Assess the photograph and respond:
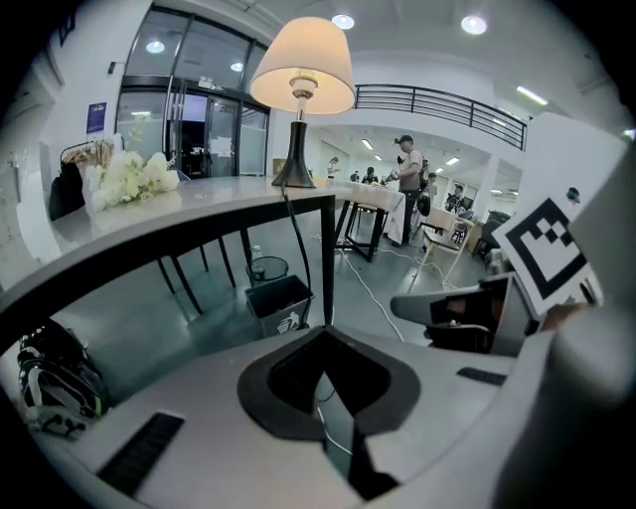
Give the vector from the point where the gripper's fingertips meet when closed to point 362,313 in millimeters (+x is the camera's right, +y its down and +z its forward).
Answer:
(266, 342, 816)

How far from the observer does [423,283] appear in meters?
1.287

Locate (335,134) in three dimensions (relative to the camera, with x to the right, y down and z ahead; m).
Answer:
(0.491, -3.889, 4.149)

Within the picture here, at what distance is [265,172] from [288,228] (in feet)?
9.116

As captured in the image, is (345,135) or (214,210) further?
(345,135)

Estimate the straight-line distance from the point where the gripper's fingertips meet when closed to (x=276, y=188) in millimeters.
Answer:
229

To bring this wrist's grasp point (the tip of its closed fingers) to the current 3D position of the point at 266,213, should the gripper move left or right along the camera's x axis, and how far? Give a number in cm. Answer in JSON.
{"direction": "left", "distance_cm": 10.2}

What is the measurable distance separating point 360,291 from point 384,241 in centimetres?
132.9

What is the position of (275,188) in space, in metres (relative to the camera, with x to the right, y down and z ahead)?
(-0.077, -0.113, 0.243)

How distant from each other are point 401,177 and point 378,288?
4.526ft

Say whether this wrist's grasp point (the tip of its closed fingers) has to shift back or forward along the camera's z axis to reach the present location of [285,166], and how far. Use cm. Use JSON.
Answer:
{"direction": "forward", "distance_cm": 16.7}

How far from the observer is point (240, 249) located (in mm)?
1461

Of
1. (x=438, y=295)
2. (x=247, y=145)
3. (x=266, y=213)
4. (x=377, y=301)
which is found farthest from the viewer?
(x=247, y=145)

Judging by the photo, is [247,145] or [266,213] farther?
[247,145]

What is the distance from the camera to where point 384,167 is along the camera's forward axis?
4.691m

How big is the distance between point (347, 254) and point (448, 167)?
534.1 centimetres

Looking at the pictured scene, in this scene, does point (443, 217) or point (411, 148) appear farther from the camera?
point (443, 217)

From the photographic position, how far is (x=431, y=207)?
6.718 feet

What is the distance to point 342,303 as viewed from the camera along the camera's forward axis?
3.250 feet

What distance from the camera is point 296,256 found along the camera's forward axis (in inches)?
57.58

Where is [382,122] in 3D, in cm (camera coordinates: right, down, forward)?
(153.1, -324.9, 287.0)

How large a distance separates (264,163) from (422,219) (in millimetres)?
4119

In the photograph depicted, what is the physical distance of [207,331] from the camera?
2.121ft

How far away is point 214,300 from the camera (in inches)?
32.99

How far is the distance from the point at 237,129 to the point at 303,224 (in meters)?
2.976

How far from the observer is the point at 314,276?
1.212 m

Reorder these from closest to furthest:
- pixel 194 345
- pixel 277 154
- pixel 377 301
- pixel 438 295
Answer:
pixel 438 295
pixel 194 345
pixel 377 301
pixel 277 154
